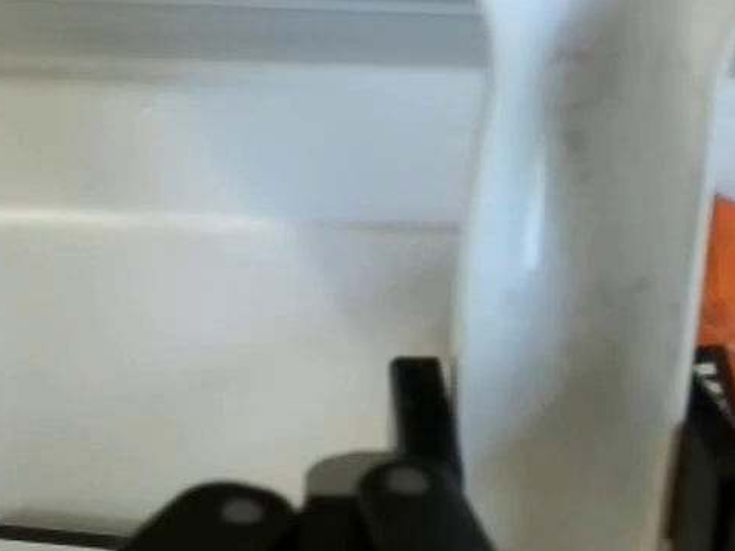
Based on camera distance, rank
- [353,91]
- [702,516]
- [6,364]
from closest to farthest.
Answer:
[702,516], [353,91], [6,364]

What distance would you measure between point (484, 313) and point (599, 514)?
3.4cm

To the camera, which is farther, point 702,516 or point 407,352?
point 407,352

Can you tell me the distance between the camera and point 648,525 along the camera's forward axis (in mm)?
158

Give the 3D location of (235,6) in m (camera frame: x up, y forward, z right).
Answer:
(0.064, 0.269, -0.032)

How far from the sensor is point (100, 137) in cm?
25.2

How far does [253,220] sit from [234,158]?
17mm

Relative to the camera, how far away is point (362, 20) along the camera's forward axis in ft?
0.873

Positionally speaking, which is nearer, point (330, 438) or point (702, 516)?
point (702, 516)

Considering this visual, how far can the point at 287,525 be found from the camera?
0.118m

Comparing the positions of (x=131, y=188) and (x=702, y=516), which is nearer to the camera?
(x=702, y=516)

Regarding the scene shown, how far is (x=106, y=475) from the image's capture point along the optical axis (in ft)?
1.021

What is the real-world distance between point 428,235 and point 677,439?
126mm

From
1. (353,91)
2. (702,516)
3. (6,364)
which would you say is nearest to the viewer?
(702,516)

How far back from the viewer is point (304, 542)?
0.401ft

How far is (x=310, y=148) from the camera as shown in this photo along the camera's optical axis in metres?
0.255

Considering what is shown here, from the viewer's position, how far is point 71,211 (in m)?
0.263

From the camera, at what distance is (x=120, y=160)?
255mm

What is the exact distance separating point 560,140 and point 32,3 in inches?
6.39

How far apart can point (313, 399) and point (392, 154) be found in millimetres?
76

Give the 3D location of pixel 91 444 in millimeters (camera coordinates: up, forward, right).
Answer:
(-46, 305, -76)

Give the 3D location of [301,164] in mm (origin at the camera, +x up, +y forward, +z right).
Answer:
(25, 257, -15)

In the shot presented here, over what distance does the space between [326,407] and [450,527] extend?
0.184 metres
